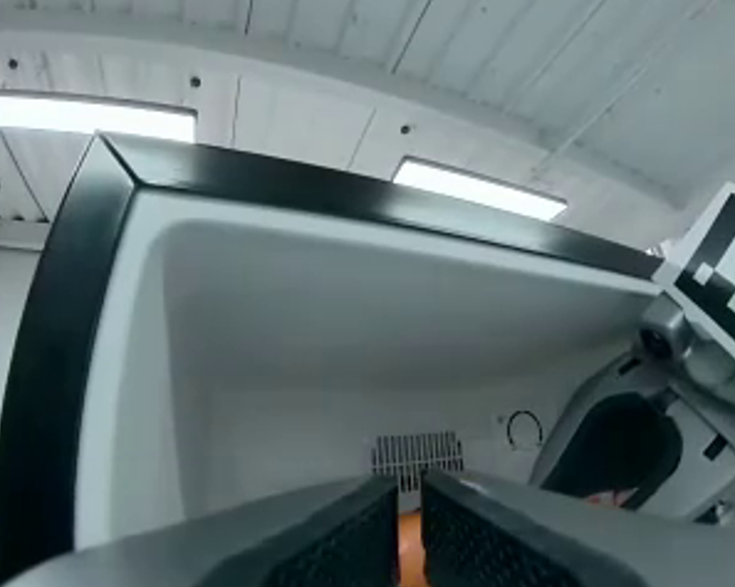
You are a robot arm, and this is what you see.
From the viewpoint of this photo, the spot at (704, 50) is 5ft away.
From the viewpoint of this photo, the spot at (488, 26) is 5ft away.
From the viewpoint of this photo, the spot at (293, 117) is 6ft away.
